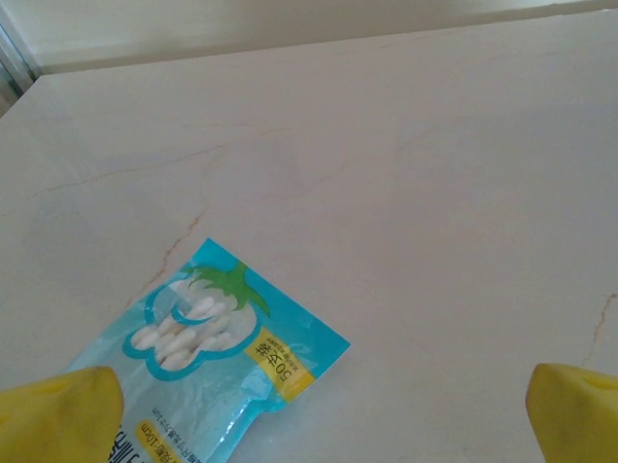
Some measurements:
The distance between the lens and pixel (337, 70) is 342 millimetres.
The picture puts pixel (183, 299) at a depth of 185 millimetres.
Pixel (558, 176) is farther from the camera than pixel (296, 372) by 74 millimetres.
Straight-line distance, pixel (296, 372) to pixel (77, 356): 100 millimetres.
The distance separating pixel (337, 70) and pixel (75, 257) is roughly 245 millimetres.
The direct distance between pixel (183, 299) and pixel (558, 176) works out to 213 millimetres.
